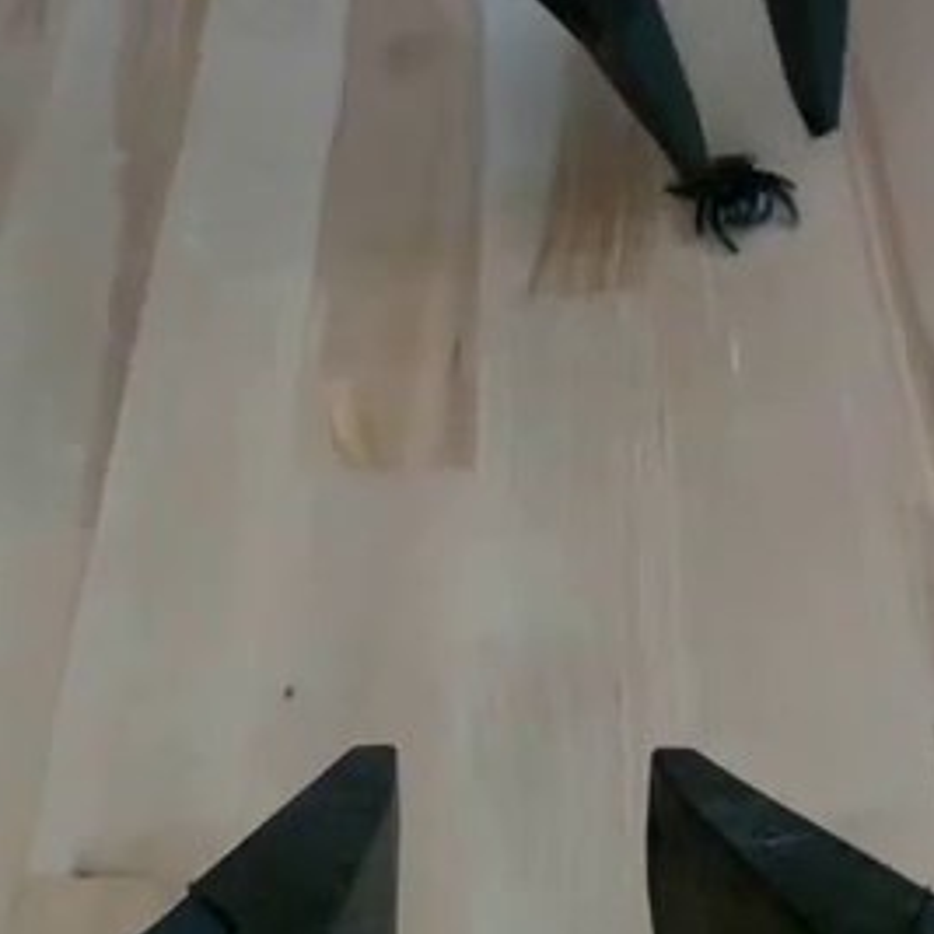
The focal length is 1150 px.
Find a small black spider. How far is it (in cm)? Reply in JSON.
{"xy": [736, 194], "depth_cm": 28.1}
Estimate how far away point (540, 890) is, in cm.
20.6
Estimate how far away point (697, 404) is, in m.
0.253
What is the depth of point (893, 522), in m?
0.232
